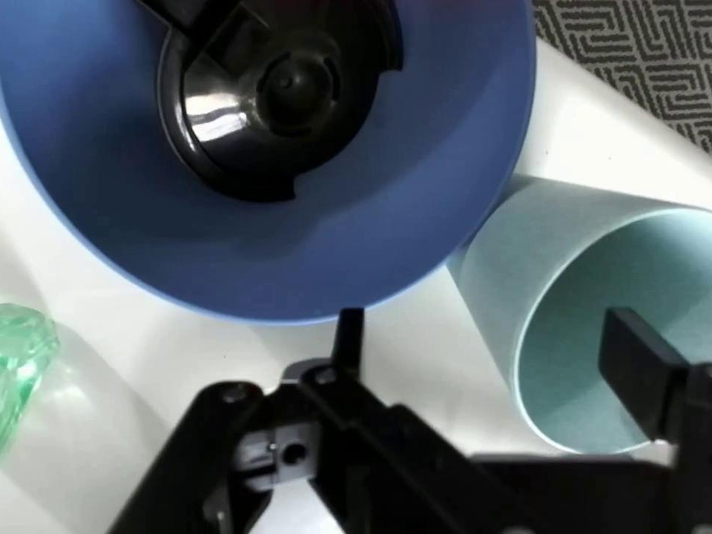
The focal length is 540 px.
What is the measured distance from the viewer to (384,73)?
0.25 meters

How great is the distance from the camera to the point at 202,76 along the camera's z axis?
0.662 feet

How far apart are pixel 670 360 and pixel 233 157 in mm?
176

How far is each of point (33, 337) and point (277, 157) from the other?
0.13 m

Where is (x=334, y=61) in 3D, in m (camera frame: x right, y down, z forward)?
(-0.009, -0.083, 0.223)

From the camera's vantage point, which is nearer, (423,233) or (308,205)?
(423,233)

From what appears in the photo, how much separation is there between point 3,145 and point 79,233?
0.259 feet

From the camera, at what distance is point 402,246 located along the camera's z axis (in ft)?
0.76

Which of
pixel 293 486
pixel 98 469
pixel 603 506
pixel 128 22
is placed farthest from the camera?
pixel 293 486

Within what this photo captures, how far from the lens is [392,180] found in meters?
0.25

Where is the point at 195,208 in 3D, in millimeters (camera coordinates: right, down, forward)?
(-68, -25, 236)

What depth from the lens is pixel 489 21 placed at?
0.22m

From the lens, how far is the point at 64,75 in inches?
7.52

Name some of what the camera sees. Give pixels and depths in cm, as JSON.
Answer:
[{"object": "dark blue bowl", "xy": [255, 274], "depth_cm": 23.0}]

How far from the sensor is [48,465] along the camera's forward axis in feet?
0.95

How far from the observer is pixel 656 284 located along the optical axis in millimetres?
224

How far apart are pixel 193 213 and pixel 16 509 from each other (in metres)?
0.20

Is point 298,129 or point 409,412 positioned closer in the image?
point 409,412
